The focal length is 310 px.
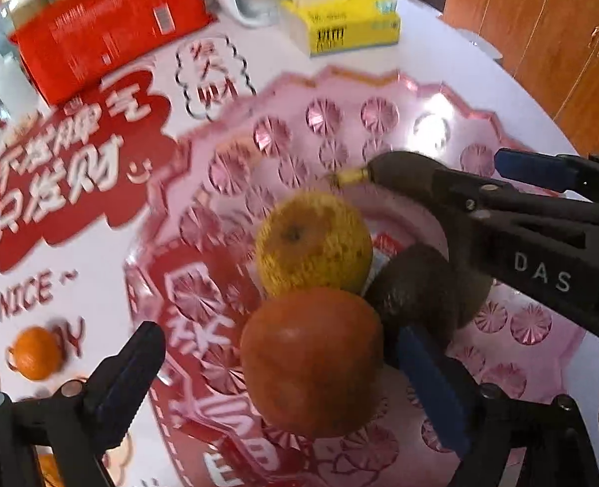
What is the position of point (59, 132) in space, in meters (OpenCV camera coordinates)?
(-0.311, -0.148, 0.291)

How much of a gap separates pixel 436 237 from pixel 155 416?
0.747 feet

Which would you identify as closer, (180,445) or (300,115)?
(180,445)

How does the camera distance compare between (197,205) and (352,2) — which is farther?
(352,2)

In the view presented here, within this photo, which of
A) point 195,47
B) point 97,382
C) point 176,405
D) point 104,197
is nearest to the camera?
point 97,382

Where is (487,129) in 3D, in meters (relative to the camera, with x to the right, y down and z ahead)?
(0.142, -0.084, 0.186)

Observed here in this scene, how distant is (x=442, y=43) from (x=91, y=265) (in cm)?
51.5

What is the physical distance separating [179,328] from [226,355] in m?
0.038

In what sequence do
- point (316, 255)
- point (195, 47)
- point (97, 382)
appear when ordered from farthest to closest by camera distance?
1. point (195, 47)
2. point (316, 255)
3. point (97, 382)

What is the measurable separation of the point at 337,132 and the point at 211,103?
0.152 m

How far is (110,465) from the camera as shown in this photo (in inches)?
5.72

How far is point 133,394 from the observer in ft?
0.259

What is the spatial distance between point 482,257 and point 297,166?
0.155 m

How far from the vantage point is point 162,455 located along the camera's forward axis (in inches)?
6.04

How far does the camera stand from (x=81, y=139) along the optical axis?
27.9 centimetres

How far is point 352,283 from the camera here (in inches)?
5.98

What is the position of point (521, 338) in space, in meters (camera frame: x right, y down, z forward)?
(0.135, 0.057, 0.143)

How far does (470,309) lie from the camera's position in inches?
6.37

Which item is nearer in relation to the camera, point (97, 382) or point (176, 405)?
point (97, 382)

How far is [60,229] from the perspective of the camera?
0.228m

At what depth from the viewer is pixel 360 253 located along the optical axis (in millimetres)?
155

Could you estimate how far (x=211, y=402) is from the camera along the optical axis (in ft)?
0.563

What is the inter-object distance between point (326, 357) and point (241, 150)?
144 mm
